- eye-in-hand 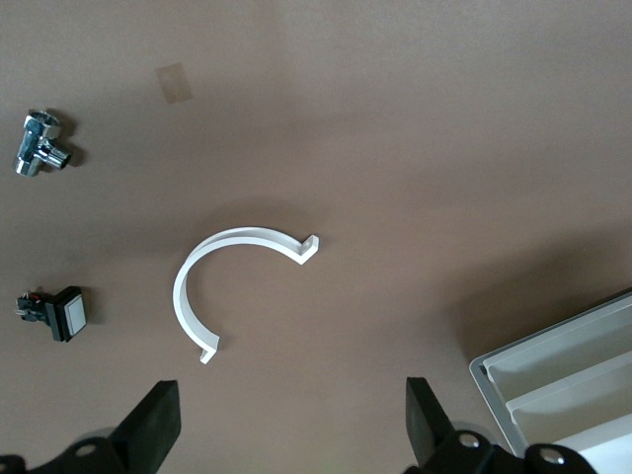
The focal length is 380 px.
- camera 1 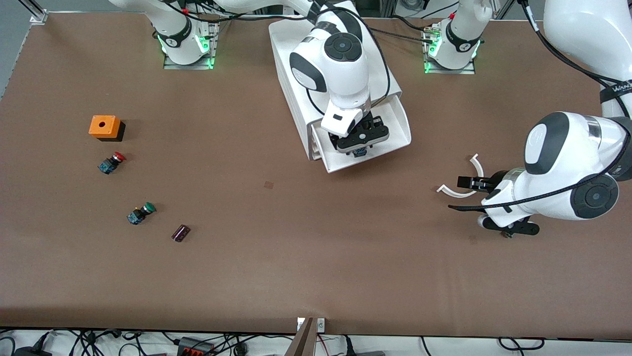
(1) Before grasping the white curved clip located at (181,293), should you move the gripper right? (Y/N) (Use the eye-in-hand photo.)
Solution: N
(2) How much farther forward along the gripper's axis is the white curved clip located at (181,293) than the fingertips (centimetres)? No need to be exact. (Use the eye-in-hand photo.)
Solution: 24
